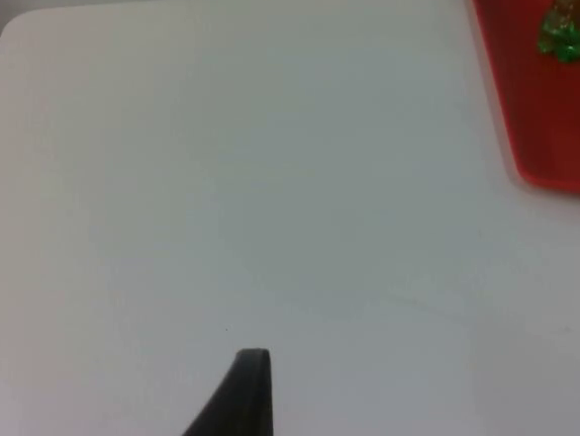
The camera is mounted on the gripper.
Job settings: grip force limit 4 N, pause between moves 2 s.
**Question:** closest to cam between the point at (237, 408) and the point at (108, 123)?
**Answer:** point at (237, 408)

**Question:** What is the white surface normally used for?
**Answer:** Resting things on

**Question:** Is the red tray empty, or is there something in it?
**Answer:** There is something in it

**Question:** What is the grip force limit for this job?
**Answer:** 4 N

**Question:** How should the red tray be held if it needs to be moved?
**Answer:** Keep it level

